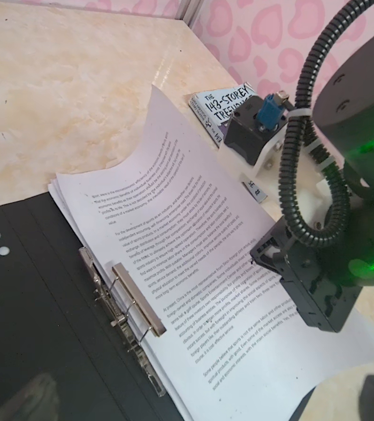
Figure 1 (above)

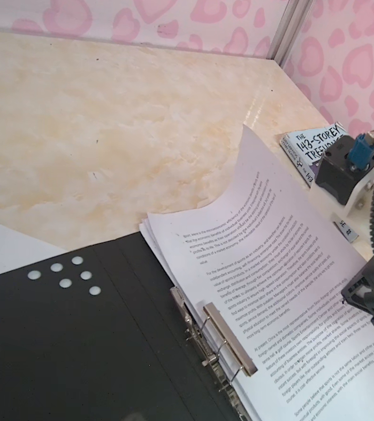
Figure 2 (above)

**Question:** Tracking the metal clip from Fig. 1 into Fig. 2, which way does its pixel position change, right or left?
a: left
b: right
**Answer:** b: right

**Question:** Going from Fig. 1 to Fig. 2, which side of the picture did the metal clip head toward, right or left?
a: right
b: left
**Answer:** a: right

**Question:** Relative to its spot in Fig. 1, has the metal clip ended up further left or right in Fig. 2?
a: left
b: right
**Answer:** b: right

